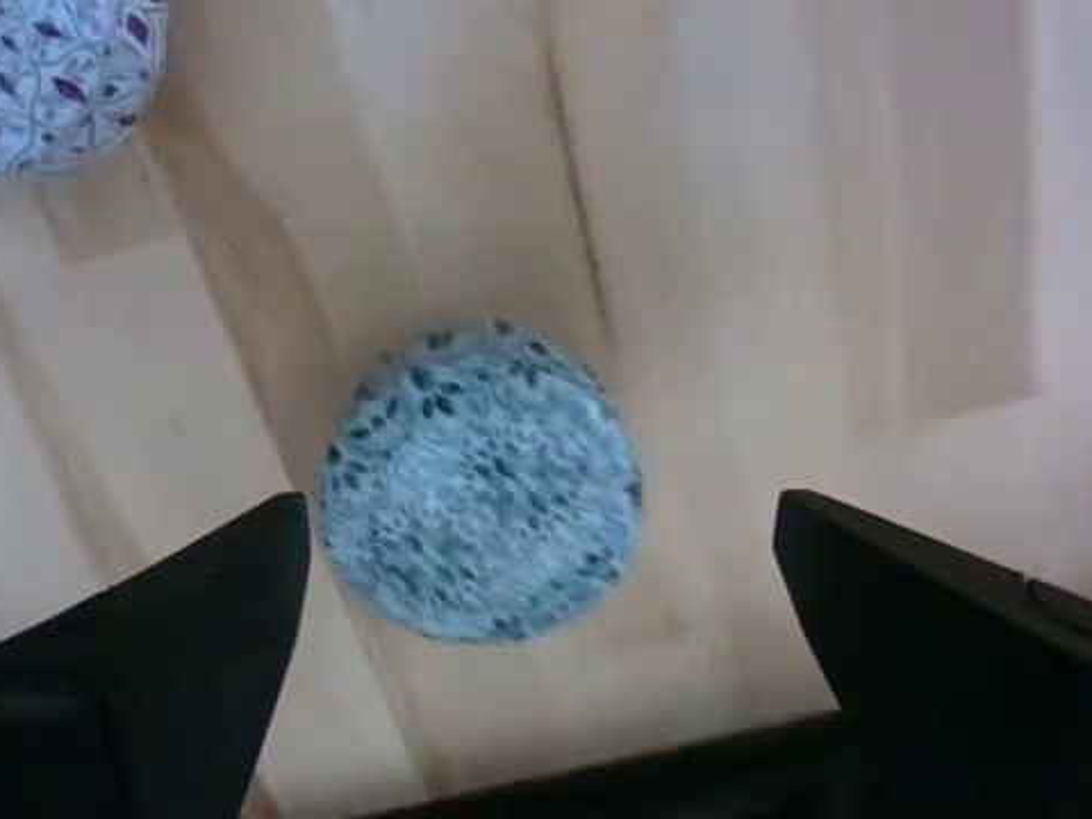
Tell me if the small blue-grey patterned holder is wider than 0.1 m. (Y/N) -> N
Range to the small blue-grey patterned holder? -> It's roughly 0.14 m from the lens.
